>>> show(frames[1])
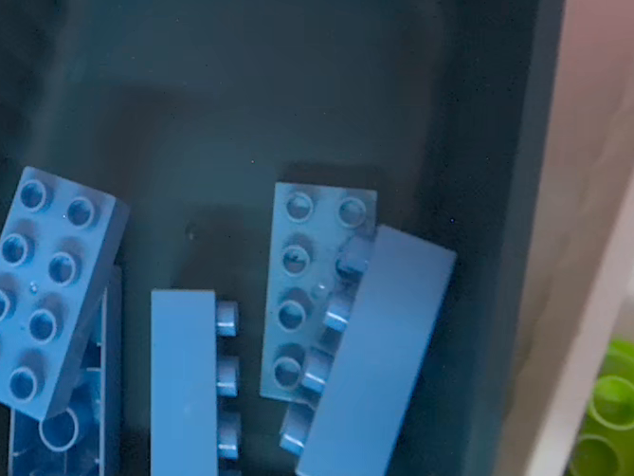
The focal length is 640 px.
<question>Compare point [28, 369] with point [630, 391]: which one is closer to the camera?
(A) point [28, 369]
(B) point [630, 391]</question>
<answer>A</answer>
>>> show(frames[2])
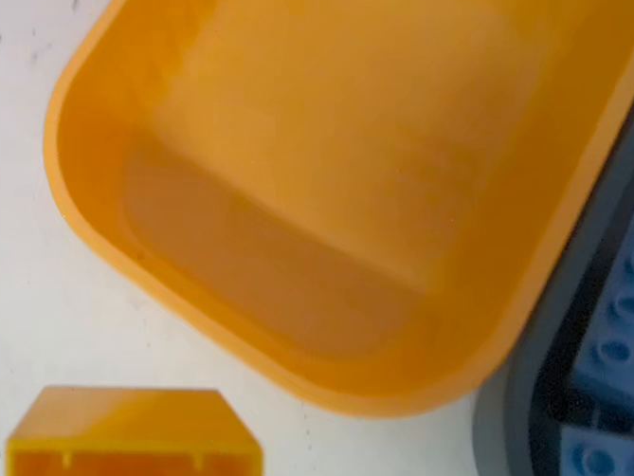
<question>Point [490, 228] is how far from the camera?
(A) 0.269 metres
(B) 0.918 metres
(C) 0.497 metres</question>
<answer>A</answer>
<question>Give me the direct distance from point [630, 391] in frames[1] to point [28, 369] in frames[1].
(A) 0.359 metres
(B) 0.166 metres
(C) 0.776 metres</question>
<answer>B</answer>
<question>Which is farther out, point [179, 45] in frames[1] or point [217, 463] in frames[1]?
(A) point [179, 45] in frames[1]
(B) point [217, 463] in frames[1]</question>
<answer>A</answer>
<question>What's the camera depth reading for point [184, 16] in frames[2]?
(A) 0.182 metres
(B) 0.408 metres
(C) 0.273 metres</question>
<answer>C</answer>
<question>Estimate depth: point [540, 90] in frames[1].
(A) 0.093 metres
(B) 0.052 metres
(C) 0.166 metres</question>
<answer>C</answer>
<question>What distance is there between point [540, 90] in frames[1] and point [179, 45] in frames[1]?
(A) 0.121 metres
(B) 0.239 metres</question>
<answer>A</answer>
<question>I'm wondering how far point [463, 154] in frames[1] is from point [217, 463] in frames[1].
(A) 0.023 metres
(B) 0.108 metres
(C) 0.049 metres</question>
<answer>B</answer>
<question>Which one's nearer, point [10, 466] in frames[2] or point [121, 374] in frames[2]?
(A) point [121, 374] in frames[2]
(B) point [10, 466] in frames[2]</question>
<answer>B</answer>
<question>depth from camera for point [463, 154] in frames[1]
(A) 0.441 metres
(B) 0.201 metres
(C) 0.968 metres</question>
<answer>B</answer>
